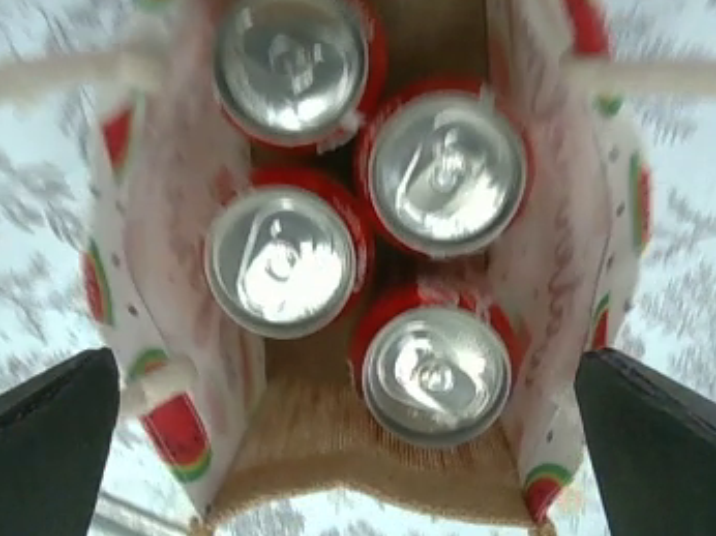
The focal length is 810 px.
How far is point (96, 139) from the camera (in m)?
0.26
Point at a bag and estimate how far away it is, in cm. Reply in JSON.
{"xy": [257, 421], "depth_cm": 34.6}
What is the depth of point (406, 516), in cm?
43.8
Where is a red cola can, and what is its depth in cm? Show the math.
Location: (290, 249)
Opposite edges: (234, 318), (345, 187)
Apparent size = √((345 − 234)² + (318 − 187)²) = 172 px
Real size ≈ 6.2 cm
Distance = focal length × real size / apparent size = 810 × 6.2 / 172 = 29.2 cm
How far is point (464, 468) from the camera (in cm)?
30.4
